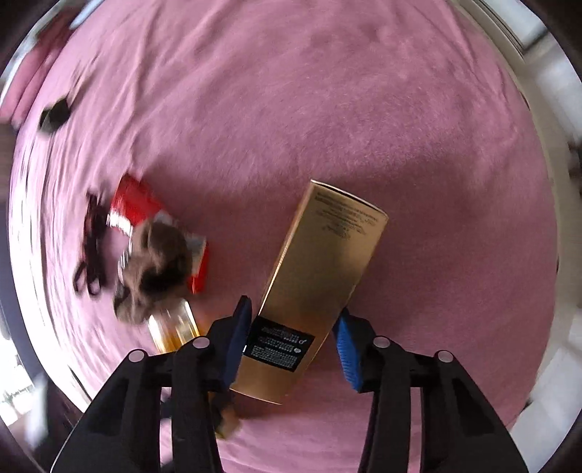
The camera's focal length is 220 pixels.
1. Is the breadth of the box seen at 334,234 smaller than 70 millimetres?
yes
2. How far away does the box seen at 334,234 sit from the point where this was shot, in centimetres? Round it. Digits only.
9
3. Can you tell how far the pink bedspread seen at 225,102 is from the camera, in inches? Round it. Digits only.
5
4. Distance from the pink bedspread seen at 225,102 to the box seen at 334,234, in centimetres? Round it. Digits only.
12
